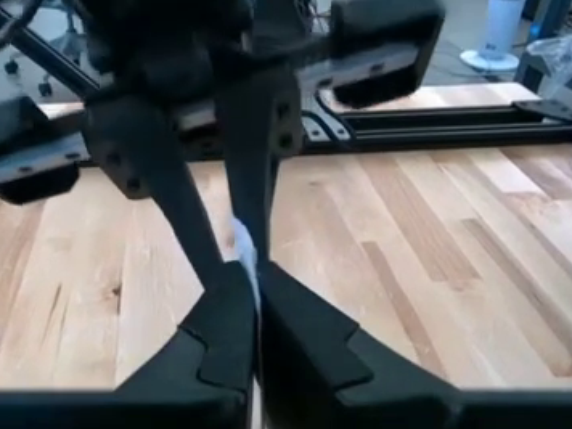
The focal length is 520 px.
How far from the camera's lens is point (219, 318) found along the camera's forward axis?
0.077 m

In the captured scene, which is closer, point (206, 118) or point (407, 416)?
point (407, 416)

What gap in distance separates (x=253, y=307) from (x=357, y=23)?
0.132m

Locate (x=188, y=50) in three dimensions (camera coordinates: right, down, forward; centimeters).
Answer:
(-3.5, -5.8, 18.1)

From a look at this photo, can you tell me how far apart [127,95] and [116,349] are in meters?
0.255

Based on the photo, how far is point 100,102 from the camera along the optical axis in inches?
6.93

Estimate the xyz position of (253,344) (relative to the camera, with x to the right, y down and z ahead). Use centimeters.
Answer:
(-0.5, 1.8, 7.2)

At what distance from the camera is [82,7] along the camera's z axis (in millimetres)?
153

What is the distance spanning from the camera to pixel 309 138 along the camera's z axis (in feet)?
2.025

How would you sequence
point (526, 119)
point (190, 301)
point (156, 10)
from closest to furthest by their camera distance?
1. point (156, 10)
2. point (190, 301)
3. point (526, 119)

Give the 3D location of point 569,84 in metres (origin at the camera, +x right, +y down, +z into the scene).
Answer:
(0.840, -0.393, 1.704)

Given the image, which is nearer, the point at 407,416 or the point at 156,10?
the point at 407,416

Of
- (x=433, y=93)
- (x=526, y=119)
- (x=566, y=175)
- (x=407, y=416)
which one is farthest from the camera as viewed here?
(x=433, y=93)

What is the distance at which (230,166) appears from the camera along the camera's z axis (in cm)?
17.7

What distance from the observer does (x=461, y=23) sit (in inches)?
128.91

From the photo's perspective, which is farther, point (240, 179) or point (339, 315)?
point (240, 179)

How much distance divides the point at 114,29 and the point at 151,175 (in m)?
0.052

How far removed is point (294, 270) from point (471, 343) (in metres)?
0.146

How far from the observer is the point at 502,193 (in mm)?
586

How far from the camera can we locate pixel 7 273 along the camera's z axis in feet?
1.406

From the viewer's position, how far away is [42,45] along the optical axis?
0.496m

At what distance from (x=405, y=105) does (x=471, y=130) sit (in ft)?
0.343

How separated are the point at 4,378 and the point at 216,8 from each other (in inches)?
12.03
